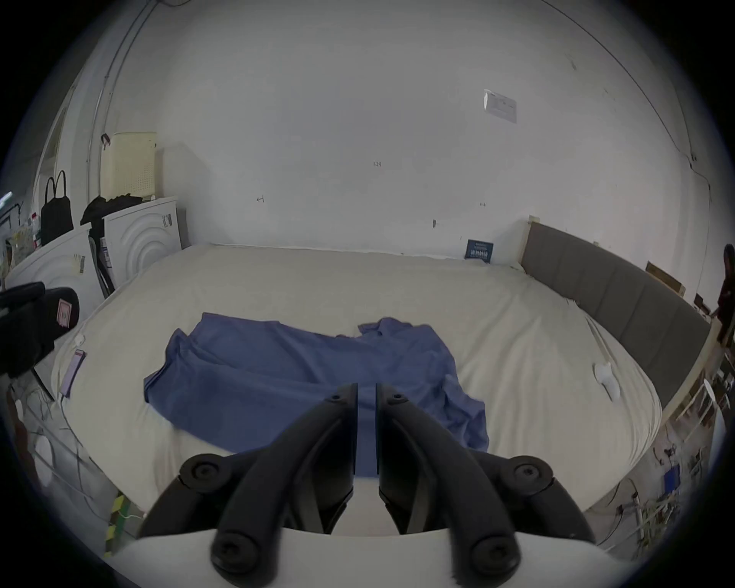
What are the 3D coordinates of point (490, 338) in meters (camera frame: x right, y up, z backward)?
(0.316, -0.114, -0.495)

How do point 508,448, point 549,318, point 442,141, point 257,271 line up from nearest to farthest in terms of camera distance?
point 508,448, point 549,318, point 257,271, point 442,141

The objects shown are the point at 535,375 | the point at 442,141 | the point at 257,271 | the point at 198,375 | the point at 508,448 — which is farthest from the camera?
the point at 442,141

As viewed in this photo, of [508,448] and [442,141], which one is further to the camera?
[442,141]

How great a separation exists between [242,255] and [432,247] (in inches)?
39.49

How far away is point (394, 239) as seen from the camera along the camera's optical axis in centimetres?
116.6

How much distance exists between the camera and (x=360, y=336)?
46.9 cm

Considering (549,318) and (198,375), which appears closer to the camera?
(198,375)

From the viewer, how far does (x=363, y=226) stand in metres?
1.14

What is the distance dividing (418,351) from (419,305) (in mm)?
216

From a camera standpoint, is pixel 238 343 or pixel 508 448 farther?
pixel 238 343

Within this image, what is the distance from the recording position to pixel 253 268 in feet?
2.57

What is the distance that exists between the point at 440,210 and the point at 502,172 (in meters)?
0.46

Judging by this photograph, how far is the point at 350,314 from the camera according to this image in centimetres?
56.2

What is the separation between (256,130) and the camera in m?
0.88

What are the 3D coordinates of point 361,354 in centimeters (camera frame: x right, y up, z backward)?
(-1.2, -12.1, -42.2)

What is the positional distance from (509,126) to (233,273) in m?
1.60

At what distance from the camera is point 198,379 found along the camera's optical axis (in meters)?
0.31

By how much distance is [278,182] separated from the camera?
1026mm

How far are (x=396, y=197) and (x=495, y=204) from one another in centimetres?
58.8

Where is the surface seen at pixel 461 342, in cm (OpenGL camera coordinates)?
(22.7, -11.6, -48.7)

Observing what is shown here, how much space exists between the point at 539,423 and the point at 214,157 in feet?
5.82

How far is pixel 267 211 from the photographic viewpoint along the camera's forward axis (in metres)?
1.10
